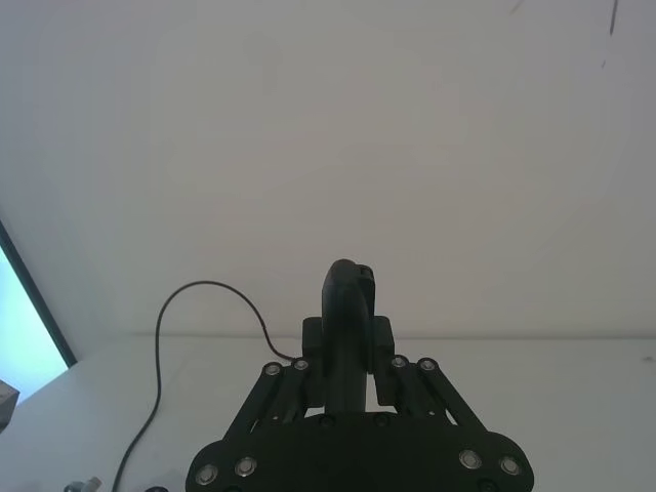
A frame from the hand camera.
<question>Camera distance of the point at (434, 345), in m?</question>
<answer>approx. 0.563 m</answer>
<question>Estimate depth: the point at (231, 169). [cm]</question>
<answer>approx. 56.4 cm</answer>
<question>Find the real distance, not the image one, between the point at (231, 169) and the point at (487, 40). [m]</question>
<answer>approx. 0.352 m</answer>
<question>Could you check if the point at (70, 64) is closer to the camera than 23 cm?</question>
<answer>no</answer>
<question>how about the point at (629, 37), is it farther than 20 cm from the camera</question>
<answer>yes</answer>
